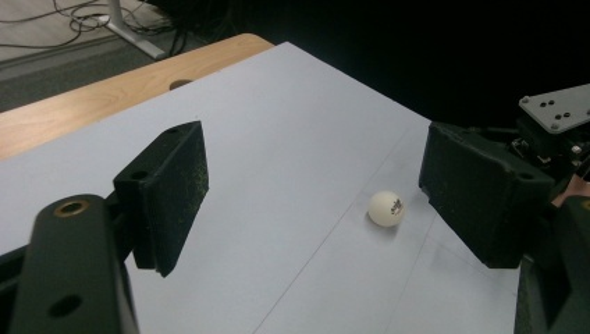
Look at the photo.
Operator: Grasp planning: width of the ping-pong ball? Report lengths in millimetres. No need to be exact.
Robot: Approx. 37 millimeters
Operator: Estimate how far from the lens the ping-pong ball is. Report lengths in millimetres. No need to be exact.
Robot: Approx. 329 millimeters
